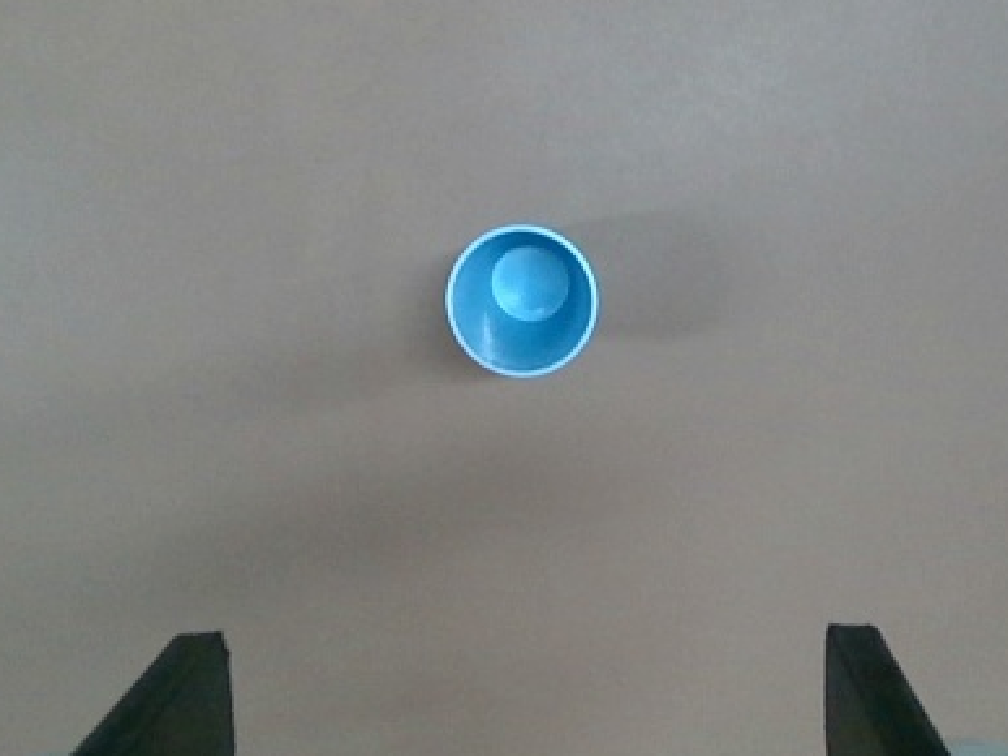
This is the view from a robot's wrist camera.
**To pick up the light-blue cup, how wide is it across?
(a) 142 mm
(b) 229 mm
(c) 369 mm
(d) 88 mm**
d

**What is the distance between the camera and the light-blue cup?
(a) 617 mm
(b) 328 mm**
a

